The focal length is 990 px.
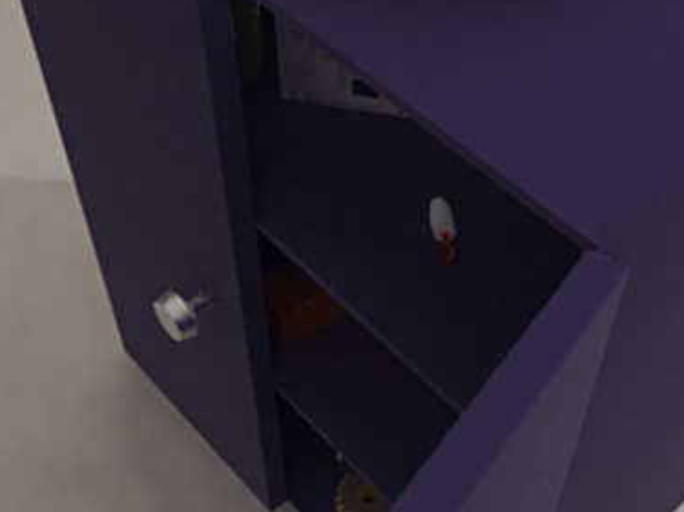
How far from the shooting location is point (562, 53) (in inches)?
14.01

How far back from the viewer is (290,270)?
61.3 centimetres

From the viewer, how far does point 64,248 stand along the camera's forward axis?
2.845 ft

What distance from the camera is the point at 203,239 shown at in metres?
0.521

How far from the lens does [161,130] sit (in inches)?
19.31

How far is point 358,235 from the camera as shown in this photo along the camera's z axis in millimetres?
485

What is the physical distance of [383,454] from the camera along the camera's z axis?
0.561 metres

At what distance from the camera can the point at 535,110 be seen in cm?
33.4

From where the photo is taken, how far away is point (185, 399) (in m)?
0.720

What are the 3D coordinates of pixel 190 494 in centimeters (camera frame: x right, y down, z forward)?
(-10.4, 16.6, 70.8)
